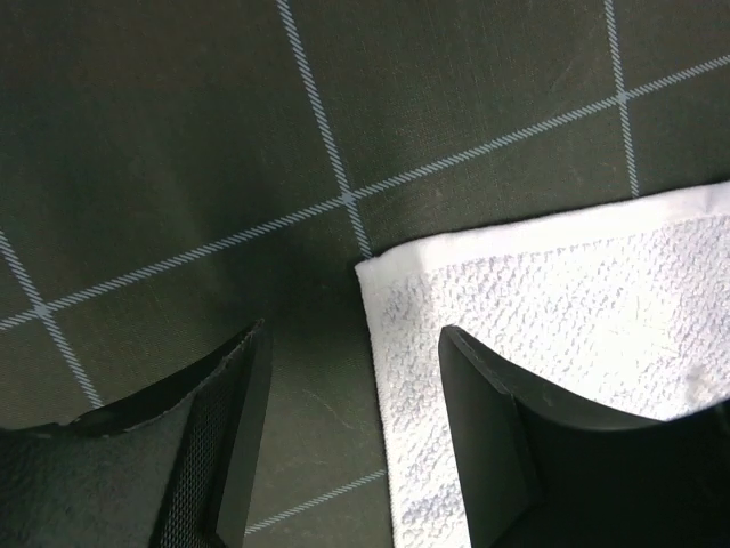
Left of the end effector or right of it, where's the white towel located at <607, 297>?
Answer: right
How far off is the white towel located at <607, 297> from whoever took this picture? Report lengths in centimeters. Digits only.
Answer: 18.3
